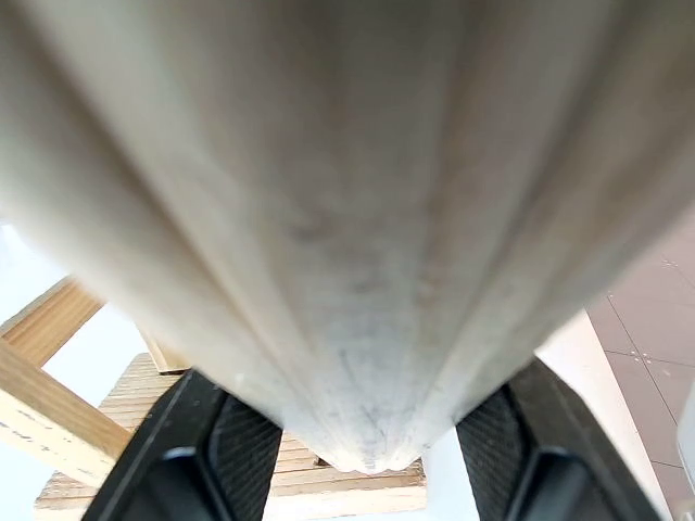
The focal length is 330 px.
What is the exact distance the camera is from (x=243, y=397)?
0.216ft

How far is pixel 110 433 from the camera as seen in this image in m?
0.192

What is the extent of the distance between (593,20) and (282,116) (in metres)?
0.032

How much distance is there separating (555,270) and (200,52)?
0.051 m

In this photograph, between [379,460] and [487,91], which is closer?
[487,91]

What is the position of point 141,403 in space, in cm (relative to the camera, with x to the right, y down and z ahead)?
(-19.2, 10.9, 29.5)

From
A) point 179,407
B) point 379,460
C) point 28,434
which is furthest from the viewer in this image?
point 28,434

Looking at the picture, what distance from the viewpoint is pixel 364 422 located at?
71mm

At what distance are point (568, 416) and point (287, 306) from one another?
51mm

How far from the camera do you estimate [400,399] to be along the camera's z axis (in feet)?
0.214

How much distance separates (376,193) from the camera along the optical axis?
0.037 meters

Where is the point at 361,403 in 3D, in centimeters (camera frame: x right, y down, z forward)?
(0.1, 2.4, 6.5)

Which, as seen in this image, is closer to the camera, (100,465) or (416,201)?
(416,201)

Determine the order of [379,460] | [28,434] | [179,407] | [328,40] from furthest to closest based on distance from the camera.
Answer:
[28,434] → [379,460] → [179,407] → [328,40]

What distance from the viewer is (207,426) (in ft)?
0.186

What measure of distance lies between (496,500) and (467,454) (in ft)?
0.041

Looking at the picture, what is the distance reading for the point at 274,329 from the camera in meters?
0.052

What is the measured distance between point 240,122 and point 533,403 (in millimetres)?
62

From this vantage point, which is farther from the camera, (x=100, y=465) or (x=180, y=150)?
(x=100, y=465)

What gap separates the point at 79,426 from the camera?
0.175 m

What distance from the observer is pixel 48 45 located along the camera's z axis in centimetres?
3.4

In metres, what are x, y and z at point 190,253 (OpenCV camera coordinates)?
(-0.022, -0.004, 0.044)

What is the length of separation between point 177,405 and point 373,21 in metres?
0.065
